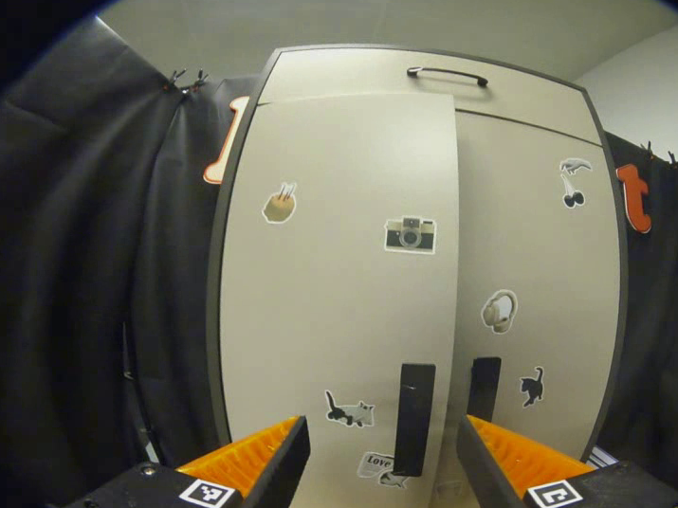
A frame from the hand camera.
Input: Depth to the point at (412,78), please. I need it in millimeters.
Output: 358 millimeters
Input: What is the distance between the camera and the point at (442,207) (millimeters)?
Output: 241 millimeters
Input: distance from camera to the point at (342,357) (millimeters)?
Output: 242 millimeters
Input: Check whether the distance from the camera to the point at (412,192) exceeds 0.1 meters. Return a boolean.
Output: True
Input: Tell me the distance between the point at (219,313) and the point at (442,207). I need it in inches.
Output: 9.3 inches
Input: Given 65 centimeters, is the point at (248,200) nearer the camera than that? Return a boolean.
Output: True
